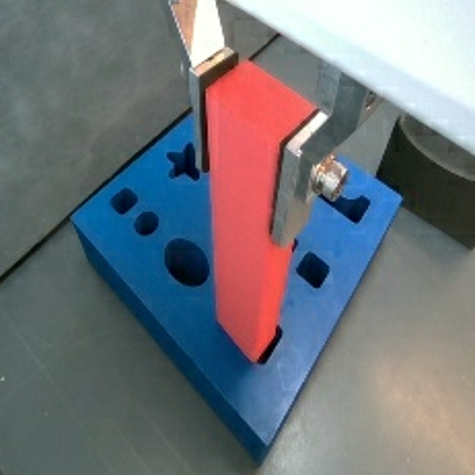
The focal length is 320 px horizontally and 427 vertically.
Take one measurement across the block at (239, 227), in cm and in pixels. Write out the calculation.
True span ≈ 14.5 cm
Edges: (224, 329), (264, 73)
Span in the image = √((264 - 224)² + (329 - 73)²) = 259 px
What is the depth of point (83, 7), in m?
0.371
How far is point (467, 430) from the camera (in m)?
0.267
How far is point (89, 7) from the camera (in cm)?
37.6
